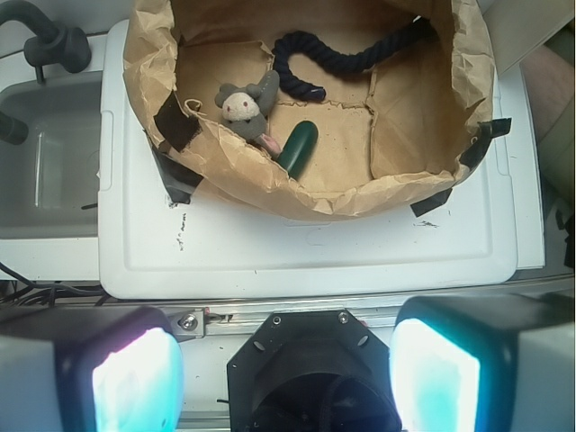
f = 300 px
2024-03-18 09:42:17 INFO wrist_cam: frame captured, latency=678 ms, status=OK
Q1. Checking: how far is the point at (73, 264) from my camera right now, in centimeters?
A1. Around 29.7 centimeters.

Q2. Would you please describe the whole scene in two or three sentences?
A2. A brown paper container with pieces of black tape on its rim sits on a white plastic surface, and inside it are a gray plush animal, a dark twisted rope and a dark green elongated object. A gray sink with a dark faucet is at the left. Along the lower edge are black gripper parts and two brightly glowing areas of cyan light.

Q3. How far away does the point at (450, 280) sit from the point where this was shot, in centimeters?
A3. Around 27.9 centimeters.

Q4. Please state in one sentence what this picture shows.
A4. The picture shows an open brown paper bag on a white plastic surface, holding a plush toy animal, a dark rope and a dark green rounded object, with parts of a gripper visible at the bottom.

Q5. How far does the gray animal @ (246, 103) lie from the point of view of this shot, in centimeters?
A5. Around 24.8 centimeters.

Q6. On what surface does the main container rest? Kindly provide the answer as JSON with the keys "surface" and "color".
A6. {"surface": "smooth plastic lid or panel", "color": "white"}

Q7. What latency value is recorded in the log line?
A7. 678 ms

